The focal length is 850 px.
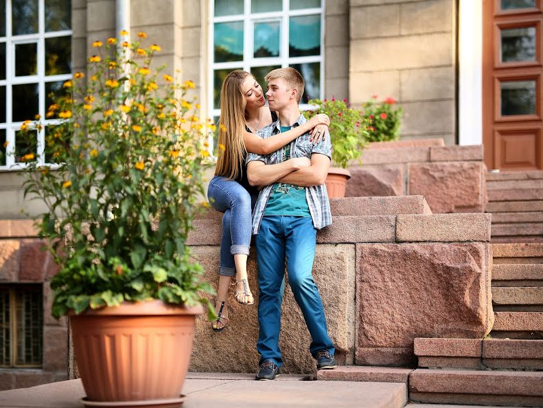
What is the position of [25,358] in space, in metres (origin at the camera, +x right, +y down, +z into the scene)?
(-2.52, 1.58, 8.70)

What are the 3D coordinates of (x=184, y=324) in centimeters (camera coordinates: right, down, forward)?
(-37, 51, 359)

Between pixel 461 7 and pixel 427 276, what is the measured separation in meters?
4.56

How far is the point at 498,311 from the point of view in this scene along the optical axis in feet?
17.8

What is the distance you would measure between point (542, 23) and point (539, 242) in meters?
3.34

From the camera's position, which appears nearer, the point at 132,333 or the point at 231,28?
the point at 132,333

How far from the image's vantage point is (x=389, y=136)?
322 inches

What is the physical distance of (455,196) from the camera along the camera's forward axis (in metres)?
7.35

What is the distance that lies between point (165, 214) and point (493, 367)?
2.11 meters

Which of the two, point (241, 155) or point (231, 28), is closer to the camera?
point (241, 155)

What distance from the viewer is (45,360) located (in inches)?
334

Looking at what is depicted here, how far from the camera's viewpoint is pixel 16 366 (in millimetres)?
8704

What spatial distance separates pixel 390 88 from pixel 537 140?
5.31ft

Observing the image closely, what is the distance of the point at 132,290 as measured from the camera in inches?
137

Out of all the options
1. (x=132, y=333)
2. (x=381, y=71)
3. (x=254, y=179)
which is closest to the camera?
(x=132, y=333)

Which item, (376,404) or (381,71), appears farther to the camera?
(381,71)

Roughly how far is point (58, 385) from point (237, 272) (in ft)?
3.65

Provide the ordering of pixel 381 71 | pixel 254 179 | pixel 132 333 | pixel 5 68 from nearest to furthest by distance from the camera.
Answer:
pixel 132 333, pixel 254 179, pixel 381 71, pixel 5 68

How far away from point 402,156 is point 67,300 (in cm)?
455

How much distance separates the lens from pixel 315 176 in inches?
185

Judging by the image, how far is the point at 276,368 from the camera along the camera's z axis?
4.65m

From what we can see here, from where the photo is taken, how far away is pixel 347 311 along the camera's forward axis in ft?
16.1

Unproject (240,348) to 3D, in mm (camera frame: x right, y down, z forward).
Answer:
(-184, 857, 5064)
